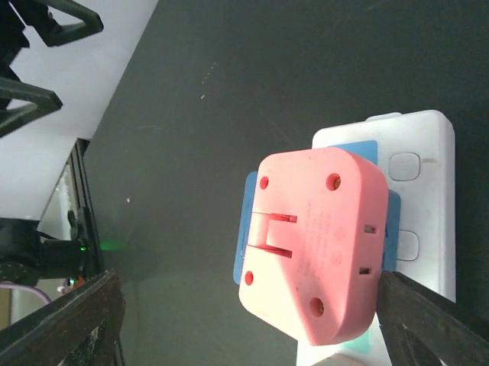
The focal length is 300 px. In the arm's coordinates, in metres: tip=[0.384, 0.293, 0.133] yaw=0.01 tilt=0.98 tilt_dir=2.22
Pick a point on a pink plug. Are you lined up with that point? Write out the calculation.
Pink plug: at (313, 244)
Going straight down, the gripper lands at: (279, 285)
Gap right in the image ≈ 0.014 m
Gap up in the image ≈ 0.014 m
Image right, in the arm's axes = (cos(yaw), sin(yaw)) = (cos(0.01), sin(0.01)) = (1.000, 0.010)
Image up, in the arm's axes = (-sin(yaw), cos(yaw)) = (-0.010, 1.000)
Move = gap right × image right + gap up × image up = 0.014 × (1.000, 0.010) + 0.014 × (-0.010, 1.000) = (0.014, 0.014) m
New position = tip + move = (0.384, 0.293) + (0.014, 0.014) = (0.398, 0.307) m
Distance to move = √(0.014² + 0.014²) = 0.01980 m
Lined up (within 0.02 m)? 0.01980 < 0.02, so yes
